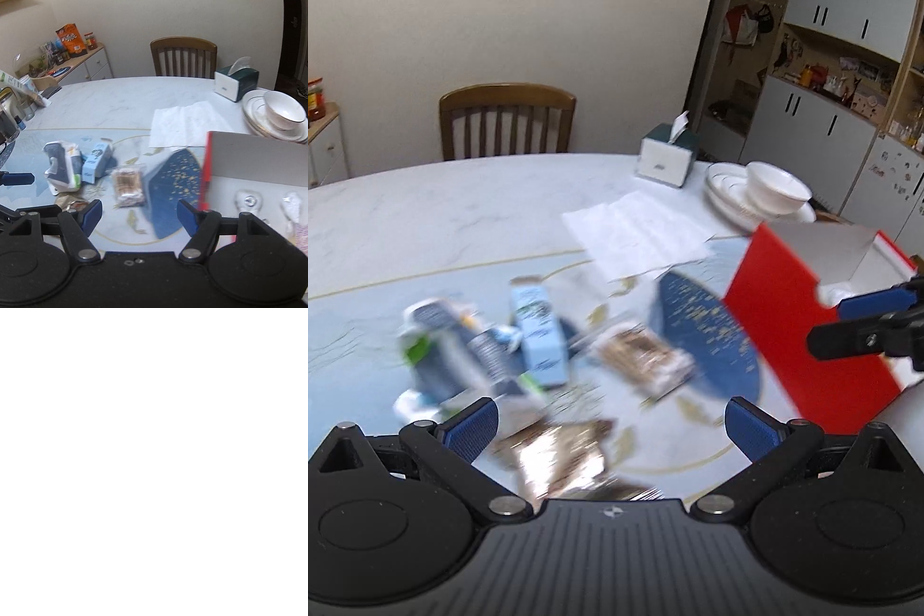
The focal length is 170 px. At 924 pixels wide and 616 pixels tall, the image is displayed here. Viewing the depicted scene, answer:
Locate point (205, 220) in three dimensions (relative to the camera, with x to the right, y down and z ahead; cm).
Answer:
(2.7, 3.3, 8.3)

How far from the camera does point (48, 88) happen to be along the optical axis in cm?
70.9

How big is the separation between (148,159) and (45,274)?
0.324 m

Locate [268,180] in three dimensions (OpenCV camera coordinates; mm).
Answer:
(218, 47, 281)

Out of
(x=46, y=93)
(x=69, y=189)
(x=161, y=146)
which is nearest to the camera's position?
(x=69, y=189)

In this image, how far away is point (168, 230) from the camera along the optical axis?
0.846 feet

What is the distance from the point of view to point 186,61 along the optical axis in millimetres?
1079

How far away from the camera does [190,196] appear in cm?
29.3

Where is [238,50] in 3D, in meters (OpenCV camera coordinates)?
(0.569, -0.682, 0.915)

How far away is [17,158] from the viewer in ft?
1.385

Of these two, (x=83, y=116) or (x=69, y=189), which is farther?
(x=83, y=116)

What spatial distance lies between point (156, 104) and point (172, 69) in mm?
814

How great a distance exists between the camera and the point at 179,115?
0.435 m

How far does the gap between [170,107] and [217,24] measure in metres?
0.844

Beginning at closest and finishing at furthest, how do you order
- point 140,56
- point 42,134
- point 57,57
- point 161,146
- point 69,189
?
point 69,189, point 161,146, point 42,134, point 57,57, point 140,56

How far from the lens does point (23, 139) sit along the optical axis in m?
0.486

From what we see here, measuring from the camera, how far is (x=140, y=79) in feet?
2.004

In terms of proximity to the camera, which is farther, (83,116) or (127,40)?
(127,40)

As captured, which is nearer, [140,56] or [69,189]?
[69,189]

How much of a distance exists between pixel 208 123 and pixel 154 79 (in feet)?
0.995

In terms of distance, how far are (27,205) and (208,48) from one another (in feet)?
3.727

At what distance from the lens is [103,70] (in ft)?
3.720

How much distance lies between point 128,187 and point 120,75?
1.202 m
